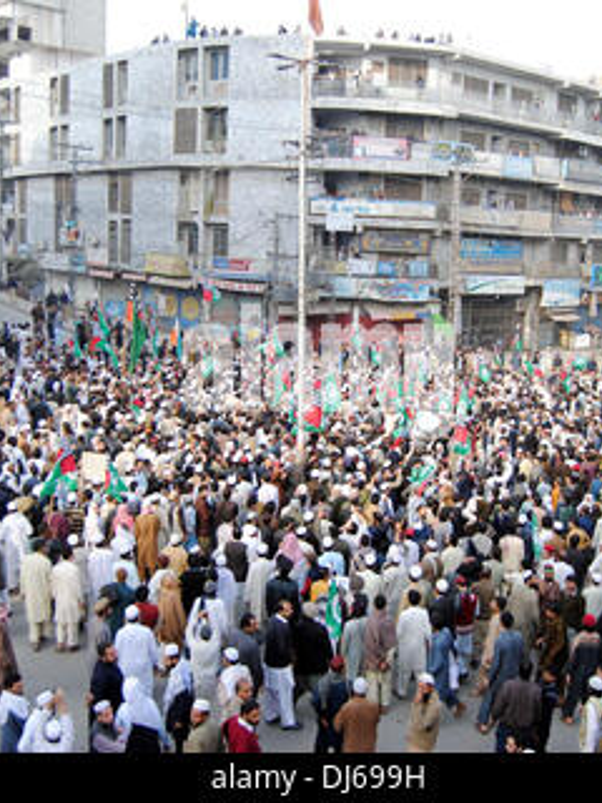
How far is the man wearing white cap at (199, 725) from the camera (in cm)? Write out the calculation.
Endpoints: (201, 698), (201, 753)
Actual size ≈ 41.4 cm
Apparent size = 753 - 698 = 55 px
Focal length ≈ 900 px
Depth = focal length · actual size / apparent size = 900 · 41.4 / 55 = 677.5 cm
